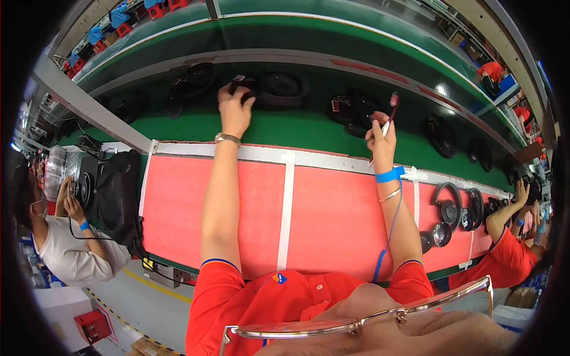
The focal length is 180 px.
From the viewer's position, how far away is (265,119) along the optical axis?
45.4cm

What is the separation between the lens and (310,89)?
438mm

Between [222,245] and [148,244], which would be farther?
[148,244]

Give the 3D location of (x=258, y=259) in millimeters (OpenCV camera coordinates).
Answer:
(-65, 168, 371)

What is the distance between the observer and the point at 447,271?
0.381 metres

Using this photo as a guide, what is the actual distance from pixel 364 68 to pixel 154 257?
880 mm

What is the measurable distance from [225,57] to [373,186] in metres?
0.630

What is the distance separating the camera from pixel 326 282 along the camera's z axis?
0.938 ft

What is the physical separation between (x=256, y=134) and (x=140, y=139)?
1.229 ft

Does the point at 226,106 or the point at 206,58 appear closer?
the point at 226,106

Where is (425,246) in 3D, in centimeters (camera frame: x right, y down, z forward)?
(36.1, 16.9, 35.6)

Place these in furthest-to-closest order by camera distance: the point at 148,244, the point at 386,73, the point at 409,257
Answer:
the point at 386,73
the point at 148,244
the point at 409,257

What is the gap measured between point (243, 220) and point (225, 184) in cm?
9.6

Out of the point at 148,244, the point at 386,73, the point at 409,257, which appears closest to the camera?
the point at 409,257

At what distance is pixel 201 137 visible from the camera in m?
0.436

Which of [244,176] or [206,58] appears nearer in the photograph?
[244,176]

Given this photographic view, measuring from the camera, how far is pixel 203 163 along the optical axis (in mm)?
412

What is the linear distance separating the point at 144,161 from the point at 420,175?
0.822 meters

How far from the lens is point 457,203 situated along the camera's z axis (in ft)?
1.259

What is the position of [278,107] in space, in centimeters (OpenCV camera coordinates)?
(-2.4, -19.6, 44.8)

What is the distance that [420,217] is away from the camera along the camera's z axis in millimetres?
396

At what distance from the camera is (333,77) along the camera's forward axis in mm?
454

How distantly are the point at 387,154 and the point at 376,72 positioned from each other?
37.9 cm
